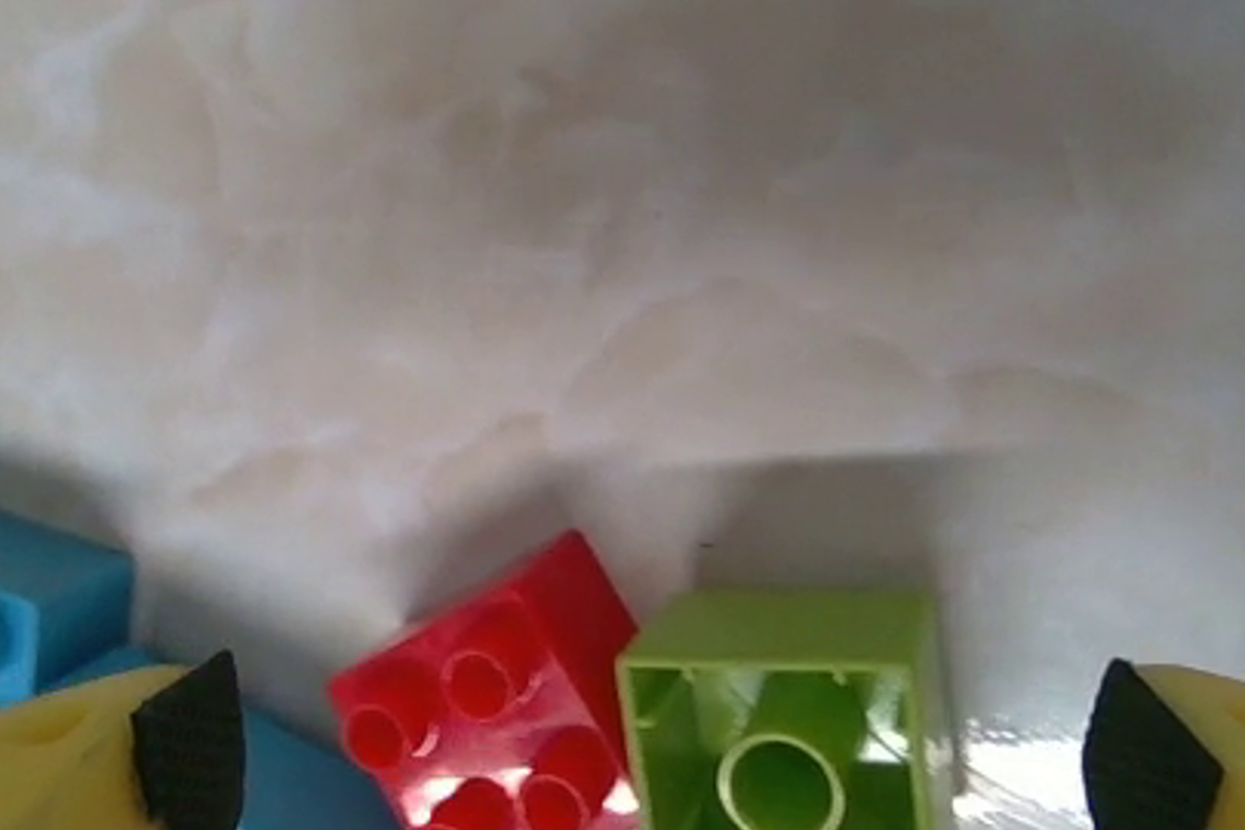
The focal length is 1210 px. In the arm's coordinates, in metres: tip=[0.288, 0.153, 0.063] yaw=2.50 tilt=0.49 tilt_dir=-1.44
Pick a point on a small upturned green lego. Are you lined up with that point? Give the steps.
Small upturned green lego: pixel (791, 766)
Spot straight below the gripper: (815, 519)
Gap right in the image ≈ 0.001 m
Gap up in the image ≈ -0.026 m
Image right, in the arm's axes = (cos(yaw), sin(yaw)) = (cos(2.50), sin(2.50)) = (-0.801, 0.598)
Image up, in the arm's axes = (-sin(yaw), cos(yaw)) = (-0.598, -0.801)
Move = gap right × image right + gap up × image up = 0.001 × (-0.801, 0.598) + (-0.026) × (-0.598, -0.801) = (0.015, 0.021) m
New position = tip + move = (0.288, 0.153) + (0.015, 0.021) = (0.303, 0.174) m
Distance to move = √(0.015² + 0.021²) = 0.026 m
Lined up (within 0.02 m)? 0.026 ≥ 0.02, so no
